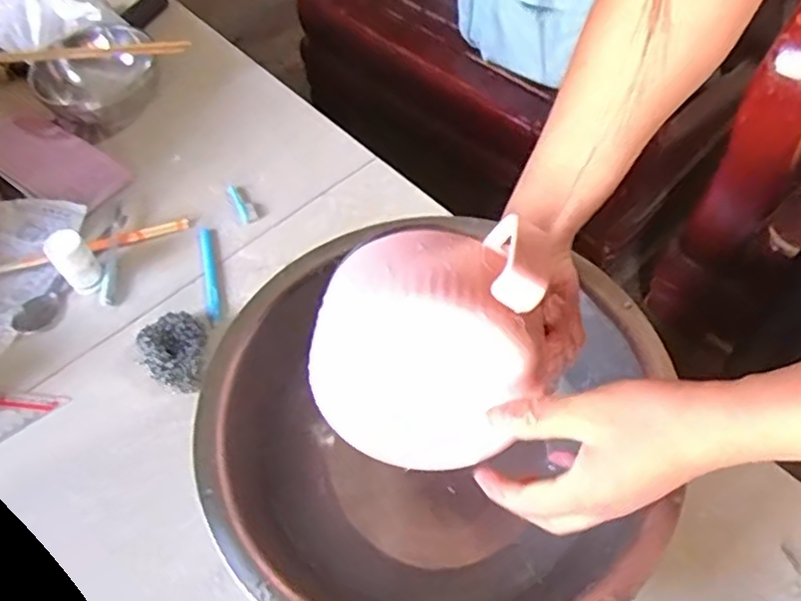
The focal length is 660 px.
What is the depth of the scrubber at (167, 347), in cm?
59.0
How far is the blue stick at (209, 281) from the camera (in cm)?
65.3
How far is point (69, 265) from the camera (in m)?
0.618
